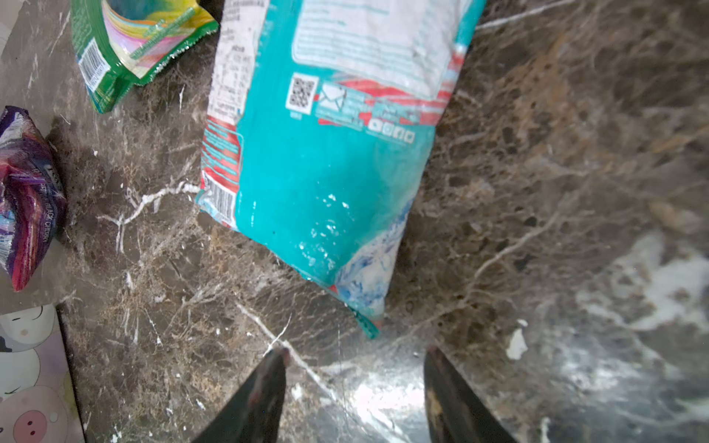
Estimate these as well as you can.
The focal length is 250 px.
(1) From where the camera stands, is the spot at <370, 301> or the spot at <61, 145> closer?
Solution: spot at <370, 301>
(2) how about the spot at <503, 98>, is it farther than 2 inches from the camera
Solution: Yes
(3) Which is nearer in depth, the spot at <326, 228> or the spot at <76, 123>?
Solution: spot at <326, 228>
